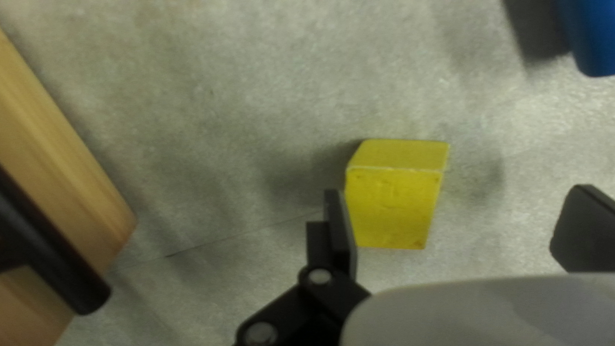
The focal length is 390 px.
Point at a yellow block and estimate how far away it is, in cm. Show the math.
Pixel: (391, 208)
Edges: (391, 248), (398, 139)
Apparent span = sqrt((398 - 391)^2 + (248 - 139)^2) = 109 px
Physical span: about 4.6 cm
Distance = focal length * physical span / apparent span = 390 * 4.6 / 109 = 16.5 cm
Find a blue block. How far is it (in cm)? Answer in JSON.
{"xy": [611, 36], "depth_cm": 11.7}
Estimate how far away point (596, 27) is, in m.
0.118
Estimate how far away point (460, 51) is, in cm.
14.8
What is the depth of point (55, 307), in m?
0.139
